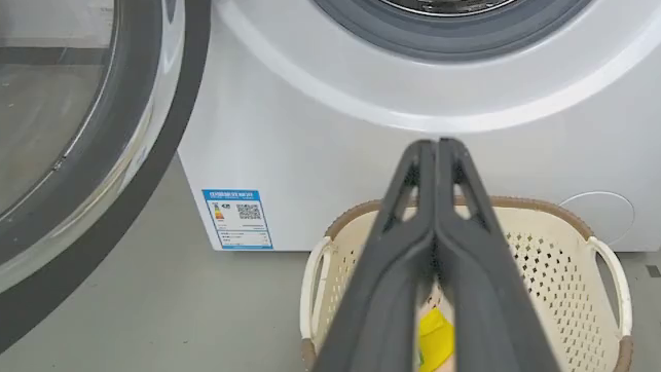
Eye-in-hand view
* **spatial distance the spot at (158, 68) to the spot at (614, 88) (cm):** 41.1
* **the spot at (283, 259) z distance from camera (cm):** 74.5
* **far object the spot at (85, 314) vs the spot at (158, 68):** spot at (85, 314)
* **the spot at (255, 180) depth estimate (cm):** 62.7
